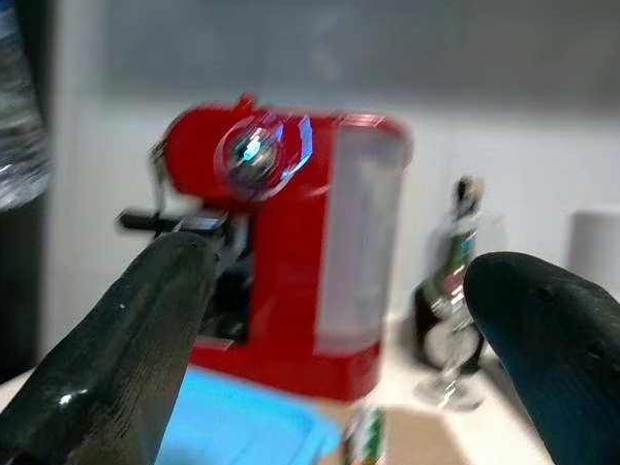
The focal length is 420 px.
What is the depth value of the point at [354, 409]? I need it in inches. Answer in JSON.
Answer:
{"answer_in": 15.6}
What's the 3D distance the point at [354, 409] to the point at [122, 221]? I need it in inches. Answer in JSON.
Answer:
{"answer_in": 13.0}
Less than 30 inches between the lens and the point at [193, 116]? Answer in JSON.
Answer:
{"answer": true}
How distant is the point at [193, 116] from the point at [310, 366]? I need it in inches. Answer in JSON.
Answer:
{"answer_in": 10.2}
